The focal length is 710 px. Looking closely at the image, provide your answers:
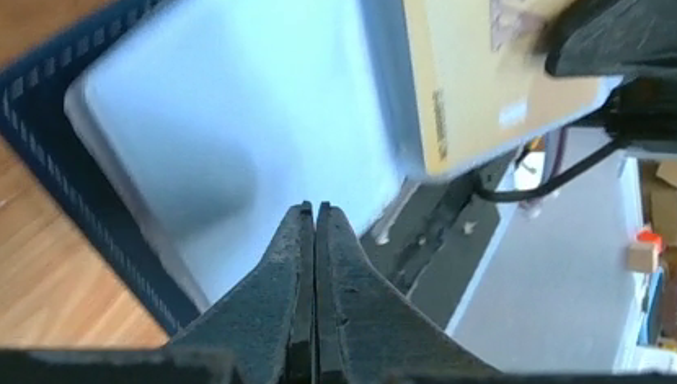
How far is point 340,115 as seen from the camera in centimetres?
16.3

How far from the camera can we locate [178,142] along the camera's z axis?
0.133 m

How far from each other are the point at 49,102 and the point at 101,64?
0.038 feet

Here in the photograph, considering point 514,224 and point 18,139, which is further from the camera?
point 514,224

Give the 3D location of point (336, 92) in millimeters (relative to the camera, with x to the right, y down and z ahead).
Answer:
(0, -23, 159)

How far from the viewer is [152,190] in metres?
0.134

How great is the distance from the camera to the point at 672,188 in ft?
12.991

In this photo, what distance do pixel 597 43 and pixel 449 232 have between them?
0.276m

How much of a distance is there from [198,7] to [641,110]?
37.4 cm

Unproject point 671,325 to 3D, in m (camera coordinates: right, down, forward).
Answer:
(1.852, 0.740, 4.022)

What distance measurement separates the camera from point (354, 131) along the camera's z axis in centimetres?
17.0

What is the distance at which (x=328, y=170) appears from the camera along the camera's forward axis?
16.9 centimetres

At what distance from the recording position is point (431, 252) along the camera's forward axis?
16.80 inches

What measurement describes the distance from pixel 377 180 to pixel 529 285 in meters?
0.426

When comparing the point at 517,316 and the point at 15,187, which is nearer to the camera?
the point at 15,187

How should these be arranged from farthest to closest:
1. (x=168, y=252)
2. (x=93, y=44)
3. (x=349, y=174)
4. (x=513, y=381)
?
(x=349, y=174) → (x=168, y=252) → (x=93, y=44) → (x=513, y=381)

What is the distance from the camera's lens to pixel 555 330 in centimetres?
64.6

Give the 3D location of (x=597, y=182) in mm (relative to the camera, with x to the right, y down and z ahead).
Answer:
(269, -11, 740)

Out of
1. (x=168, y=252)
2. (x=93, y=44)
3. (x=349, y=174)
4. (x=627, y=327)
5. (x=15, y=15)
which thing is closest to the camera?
(x=93, y=44)

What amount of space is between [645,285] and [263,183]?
3.140ft

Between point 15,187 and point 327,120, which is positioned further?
point 15,187

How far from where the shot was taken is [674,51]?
0.617 ft

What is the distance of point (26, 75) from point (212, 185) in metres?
0.043
